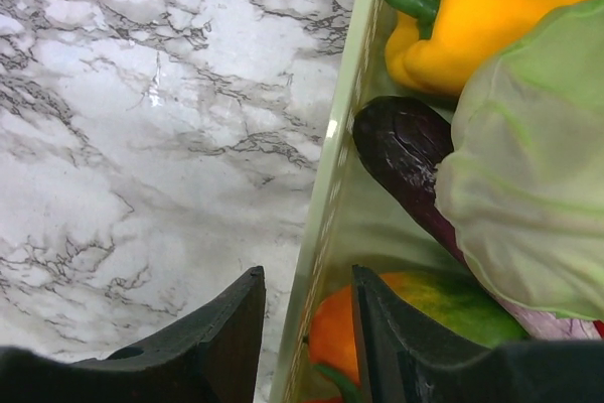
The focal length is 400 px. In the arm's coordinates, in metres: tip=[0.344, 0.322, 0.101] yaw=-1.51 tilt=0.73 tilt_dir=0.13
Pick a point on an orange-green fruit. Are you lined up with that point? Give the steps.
Orange-green fruit: pixel (453, 298)
Going straight down, the gripper lands at: (310, 276)
Offset right in the picture ≈ 0.064 m
Offset up in the picture ≈ -0.022 m
Picture right, in the arm's axes = (cos(yaw), sin(yaw)) = (cos(-1.51), sin(-1.51)) = (0.061, -0.998)
Picture up, in the arm's axes = (-sin(yaw), cos(yaw)) = (0.998, 0.061)
Move = offset right × picture right + offset up × picture up = 0.064 × (0.061, -0.998) + (-0.022) × (0.998, 0.061) = (-0.018, -0.065) m
Target = tip + move = (0.344, 0.322) + (-0.018, -0.065) = (0.326, 0.257) m
Length of the move = √((-0.018)² + (-0.065)²) = 0.067 m
Lined up (within 0.02 m)? 0.067 ≥ 0.02, so no
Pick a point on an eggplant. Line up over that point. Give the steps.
Eggplant: pixel (401, 136)
Going straight down, the gripper lands at: (310, 276)
Offset right in the picture ≈ 0.037 m
Offset up in the picture ≈ 0.053 m
Picture right, in the arm's axes = (cos(yaw), sin(yaw)) = (cos(-1.51), sin(-1.51)) = (0.061, -0.998)
Picture up, in the arm's axes = (-sin(yaw), cos(yaw)) = (0.998, 0.061)
Move = offset right × picture right + offset up × picture up = 0.037 × (0.061, -0.998) + 0.053 × (0.998, 0.061) = (0.055, -0.034) m
Target = tip + move = (0.344, 0.322) + (0.055, -0.034) = (0.399, 0.288) m
Length of the move = √(0.055² + (-0.034)²) = 0.065 m
Already lined up (within 0.02 m)? 0.065 ≥ 0.02, so no
